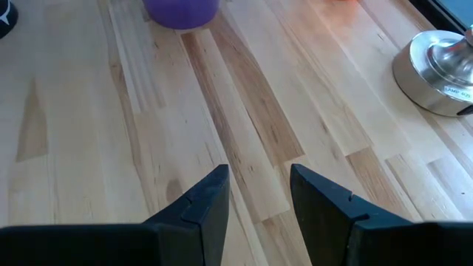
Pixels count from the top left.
In the plane perpendicular to the gripper's axis, the tool must move to align with the purple cup by 9.7 cm to the left and 9.4 cm up.
The approach-axis offset between the TCP and the purple cup is 27.3 cm.
